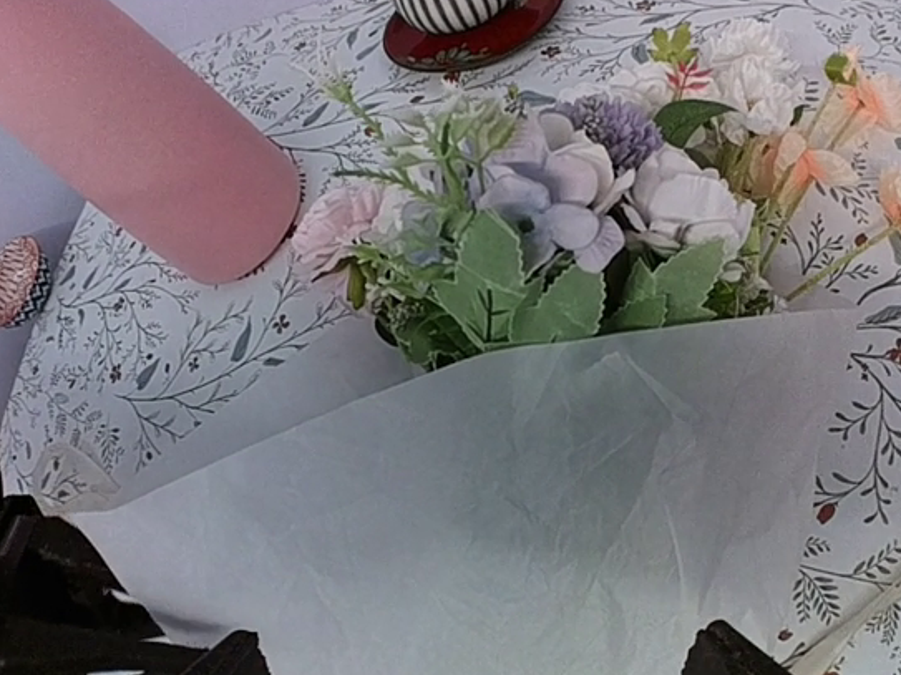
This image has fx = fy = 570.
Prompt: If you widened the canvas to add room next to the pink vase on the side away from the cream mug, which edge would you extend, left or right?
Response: left

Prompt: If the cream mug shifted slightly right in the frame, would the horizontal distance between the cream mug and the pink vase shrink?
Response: no

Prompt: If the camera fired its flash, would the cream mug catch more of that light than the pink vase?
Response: no

